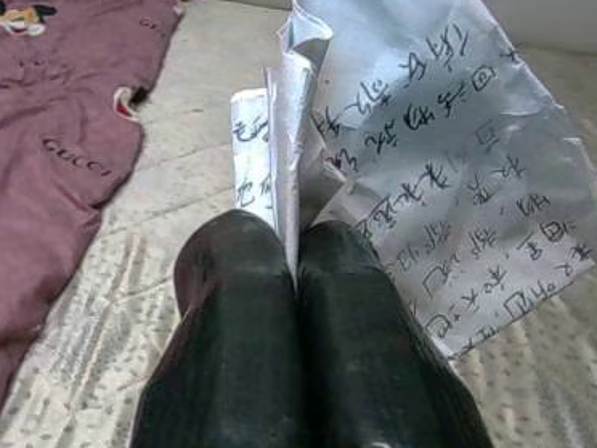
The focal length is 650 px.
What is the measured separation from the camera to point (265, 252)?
8.2 cm

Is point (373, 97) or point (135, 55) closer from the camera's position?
point (373, 97)

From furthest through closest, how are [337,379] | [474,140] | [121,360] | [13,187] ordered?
1. [13,187]
2. [121,360]
3. [474,140]
4. [337,379]

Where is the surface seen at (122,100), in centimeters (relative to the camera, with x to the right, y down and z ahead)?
(-24.5, -17.1, 88.8)

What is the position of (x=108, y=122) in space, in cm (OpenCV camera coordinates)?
(-25.2, -13.3, 84.4)

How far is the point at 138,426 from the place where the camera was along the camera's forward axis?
6.5cm

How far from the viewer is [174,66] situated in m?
1.058

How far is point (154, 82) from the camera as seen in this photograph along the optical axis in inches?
39.13

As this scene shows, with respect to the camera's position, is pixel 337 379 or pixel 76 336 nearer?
pixel 337 379

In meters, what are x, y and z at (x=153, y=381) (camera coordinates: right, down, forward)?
(-0.015, 0.017, 0.068)

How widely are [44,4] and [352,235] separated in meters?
1.161

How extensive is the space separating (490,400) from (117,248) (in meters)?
0.394

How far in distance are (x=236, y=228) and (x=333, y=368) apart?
0.094ft

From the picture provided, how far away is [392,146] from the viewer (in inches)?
4.44

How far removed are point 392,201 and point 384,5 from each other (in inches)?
1.29

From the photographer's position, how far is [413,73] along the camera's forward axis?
10.8 centimetres

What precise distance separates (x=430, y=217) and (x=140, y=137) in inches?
30.60

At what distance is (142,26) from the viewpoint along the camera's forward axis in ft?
3.642

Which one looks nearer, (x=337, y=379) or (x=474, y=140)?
(x=337, y=379)

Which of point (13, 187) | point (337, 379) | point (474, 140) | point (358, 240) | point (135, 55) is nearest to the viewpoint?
point (337, 379)

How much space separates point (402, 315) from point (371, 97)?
0.046 meters

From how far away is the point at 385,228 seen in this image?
118mm

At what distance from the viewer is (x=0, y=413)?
501 millimetres
